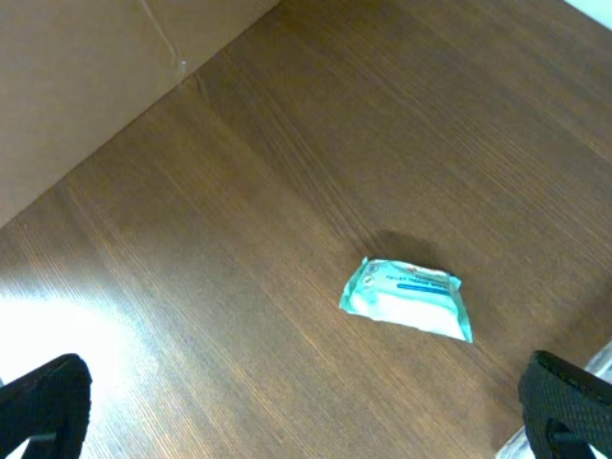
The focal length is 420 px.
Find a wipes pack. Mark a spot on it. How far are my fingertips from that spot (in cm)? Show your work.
Where the fingertips would meet: at (316, 377), depth ≈ 9.5 cm
Wipes pack: at (407, 296), depth ≈ 38.8 cm
Forward = object depth - fingertip depth = 38.8 - 9.5 = 29.3 cm
Right of the fingertips ≈ 8.2 cm
Down from the fingertips ≈ 2.8 cm
Total distance = sqrt(forward^2 + right^2 + down^2) = sqrt(29.3^2 + 8.2^2 + 2.8^2) = 30.6 cm
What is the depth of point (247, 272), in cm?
46.2
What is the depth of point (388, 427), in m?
0.402
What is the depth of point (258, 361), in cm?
43.2
